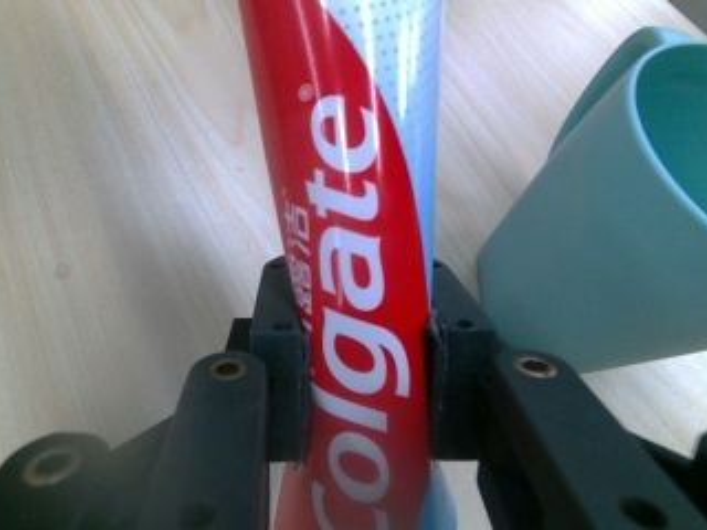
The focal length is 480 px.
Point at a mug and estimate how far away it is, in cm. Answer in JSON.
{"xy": [630, 255], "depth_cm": 13.0}
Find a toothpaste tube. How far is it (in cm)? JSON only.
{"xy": [343, 56], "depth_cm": 6.8}
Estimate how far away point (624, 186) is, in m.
0.12
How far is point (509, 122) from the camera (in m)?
0.26
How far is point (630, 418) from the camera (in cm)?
19.8
